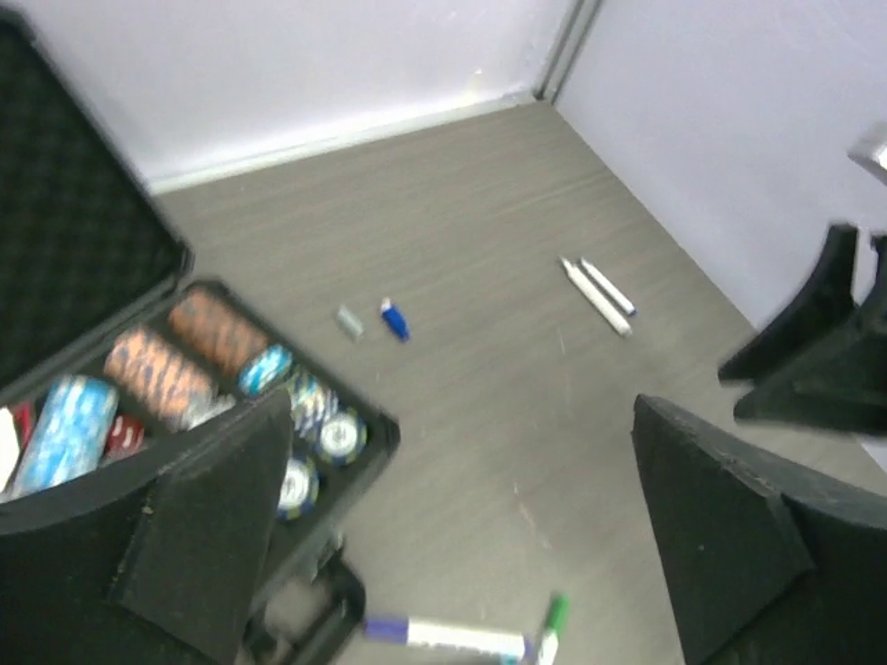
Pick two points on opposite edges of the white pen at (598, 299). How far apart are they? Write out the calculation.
True size ≈ 11.2 cm
Opposite edges: (561, 257), (629, 334)
Size in pixels = √((629 − 561)² + (334 − 257)²) = 103 px
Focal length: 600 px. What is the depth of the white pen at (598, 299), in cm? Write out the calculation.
Depth = focal length × true size ÷ size in pixels = 600 × 11.2 ÷ 103 = 65.2 cm
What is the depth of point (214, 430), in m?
0.11
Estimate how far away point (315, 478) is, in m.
0.41
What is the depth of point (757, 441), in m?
0.61
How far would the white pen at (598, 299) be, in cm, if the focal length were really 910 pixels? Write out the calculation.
Depth = focal length × true size ÷ size in pixels = 910 × 11.2 ÷ 103 = 99.0 cm
